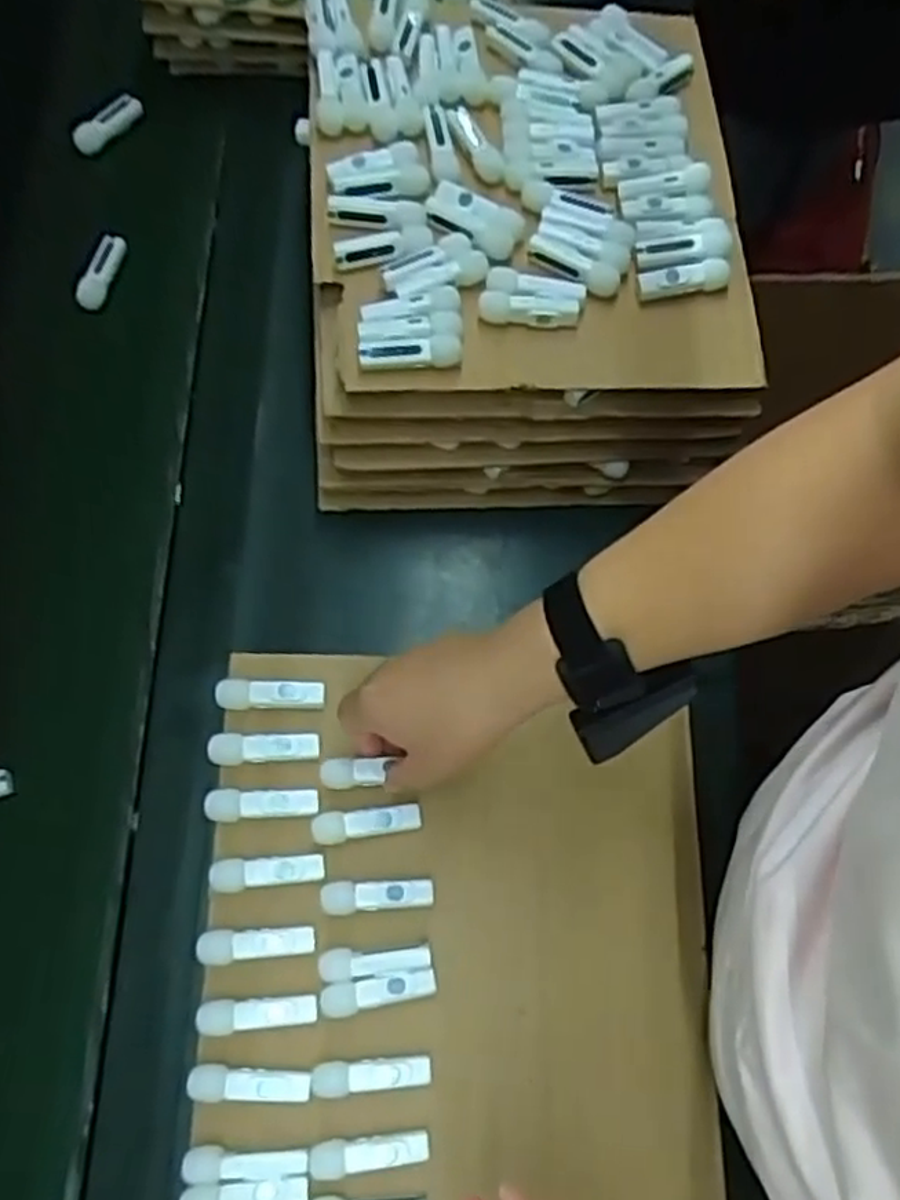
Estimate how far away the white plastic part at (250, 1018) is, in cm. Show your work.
Edge pixels: (194, 1021), (320, 1009)
Actual size ≈ 7.1 cm
Size in pixels = √((320 - 194)² + (1021 - 1009)²) = 127 px
Focal length ≈ 910 px
Depth = focal length × actual size / size in pixels = 910 × 7.1 / 127 = 50.9 cm
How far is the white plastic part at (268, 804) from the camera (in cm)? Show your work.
Edge pixels: (203, 805), (319, 805)
Actual size ≈ 7.0 cm
Size in pixels = 319 - 203 = 116 px
Depth = focal length × actual size / size in pixels = 910 × 7.0 / 116 = 54.9 cm
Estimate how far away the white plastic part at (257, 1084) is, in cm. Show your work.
Edge pixels: (186, 1084), (311, 1086)
Actual size ≈ 6.9 cm
Size in pixels = √((311 - 186)² + (1086 - 1084)²) = 125 px
Depth = focal length × actual size / size in pixels = 910 × 6.9 / 125 = 50.2 cm
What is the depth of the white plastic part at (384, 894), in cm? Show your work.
Edge pixels: (319, 899), (434, 895)
Actual size ≈ 6.8 cm
Size in pixels = √((434 - 319)² + (899 - 895)²) = 115 px
Depth = focal length × actual size / size in pixels = 910 × 6.8 / 115 = 53.8 cm
